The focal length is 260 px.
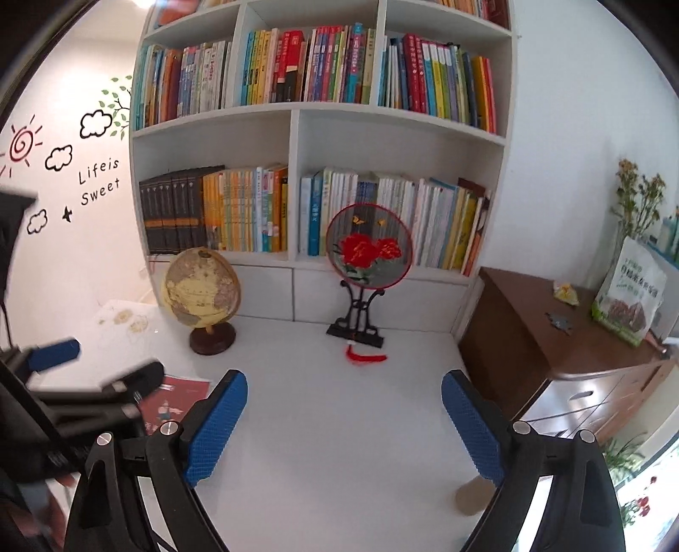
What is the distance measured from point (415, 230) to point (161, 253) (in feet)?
2.443

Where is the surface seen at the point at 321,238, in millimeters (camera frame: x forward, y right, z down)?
(668, -59, -160)

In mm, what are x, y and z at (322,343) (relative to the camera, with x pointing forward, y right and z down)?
(692, -56, 115)

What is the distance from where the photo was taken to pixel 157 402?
39.3 centimetres

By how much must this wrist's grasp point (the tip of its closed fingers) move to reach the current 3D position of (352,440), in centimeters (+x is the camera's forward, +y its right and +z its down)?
(33.8, 1.7, 24.1)

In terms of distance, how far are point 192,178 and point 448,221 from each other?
683mm

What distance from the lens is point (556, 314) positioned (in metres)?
0.468

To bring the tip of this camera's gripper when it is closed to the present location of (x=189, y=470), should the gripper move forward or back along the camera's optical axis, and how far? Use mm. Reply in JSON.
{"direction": "back", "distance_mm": 68}

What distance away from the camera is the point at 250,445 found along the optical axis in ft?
1.411

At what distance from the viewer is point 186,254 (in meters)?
0.503

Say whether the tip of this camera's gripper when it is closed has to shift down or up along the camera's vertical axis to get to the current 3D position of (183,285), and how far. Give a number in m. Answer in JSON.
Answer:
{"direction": "up", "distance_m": 0.069}

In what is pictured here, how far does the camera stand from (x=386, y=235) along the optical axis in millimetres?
545

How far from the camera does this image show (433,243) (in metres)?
0.663

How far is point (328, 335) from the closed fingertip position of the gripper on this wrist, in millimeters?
598

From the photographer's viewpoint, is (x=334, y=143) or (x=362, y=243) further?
(x=334, y=143)

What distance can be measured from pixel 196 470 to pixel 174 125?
72.2 cm

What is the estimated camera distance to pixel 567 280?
64.0cm

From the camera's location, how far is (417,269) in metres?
0.690

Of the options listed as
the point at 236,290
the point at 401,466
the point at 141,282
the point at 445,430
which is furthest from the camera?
the point at 141,282

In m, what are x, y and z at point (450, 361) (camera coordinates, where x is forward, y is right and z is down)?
(0.666, 0.295, 0.169)

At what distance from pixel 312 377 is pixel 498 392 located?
1.427 ft

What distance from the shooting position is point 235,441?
0.429 meters

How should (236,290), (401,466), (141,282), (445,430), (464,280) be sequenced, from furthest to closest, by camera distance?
(141,282) → (464,280) → (236,290) → (445,430) → (401,466)

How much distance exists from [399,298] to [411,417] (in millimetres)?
323

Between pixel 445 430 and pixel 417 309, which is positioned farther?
pixel 417 309

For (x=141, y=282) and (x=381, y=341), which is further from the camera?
(x=141, y=282)

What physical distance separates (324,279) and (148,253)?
0.574 meters
